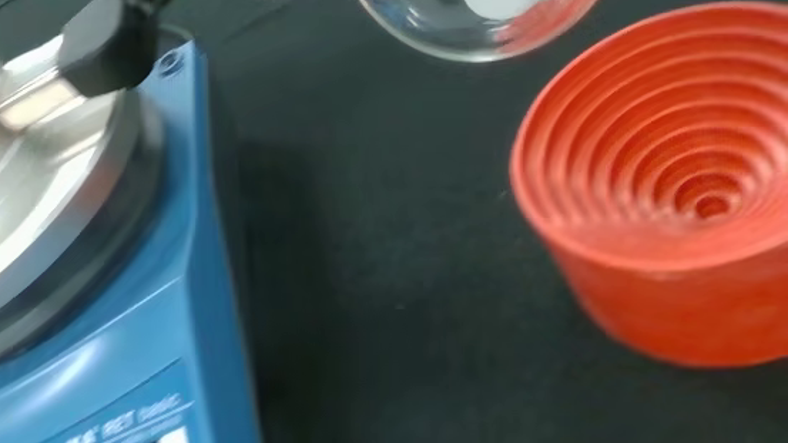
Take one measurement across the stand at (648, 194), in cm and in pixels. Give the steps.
Physical size ≈ 10.2 cm
Edges: (648, 19), (648, 355)
Size in the image = 355 - 19 = 336 px
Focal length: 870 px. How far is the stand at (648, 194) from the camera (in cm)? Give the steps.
Distance = focal length · physical size / size in the image = 870 · 10.2 / 336 = 26.4 cm
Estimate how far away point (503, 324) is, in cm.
28.8
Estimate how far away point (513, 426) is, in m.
0.264
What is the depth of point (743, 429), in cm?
23.1
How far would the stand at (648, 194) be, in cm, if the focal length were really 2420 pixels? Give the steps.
Distance = focal length · physical size / size in the image = 2420 · 10.2 / 336 = 73.5 cm
